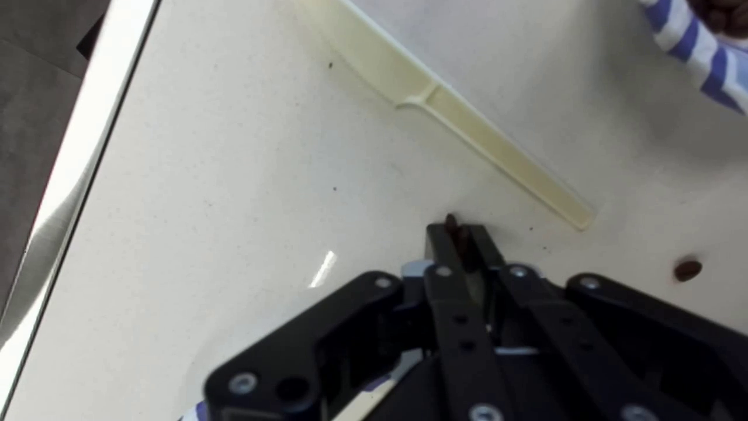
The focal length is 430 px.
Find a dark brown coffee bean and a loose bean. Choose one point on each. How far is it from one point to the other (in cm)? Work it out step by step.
Dark brown coffee bean: pixel (451, 221), depth ≈ 16.8 cm
Loose bean: pixel (688, 269), depth ≈ 17.8 cm
Difference across the image ≈ 10.2 cm
Depth difference = 17.8 - 16.8 = 1.0 cm
Total distance = √(difference across the image² + depth difference²) = √(10.2² + 1.0²) = 10.2 cm
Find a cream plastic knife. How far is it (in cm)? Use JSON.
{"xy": [449, 110], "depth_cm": 15.6}
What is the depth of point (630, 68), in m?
0.155
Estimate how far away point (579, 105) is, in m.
0.158
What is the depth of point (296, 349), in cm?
9.4
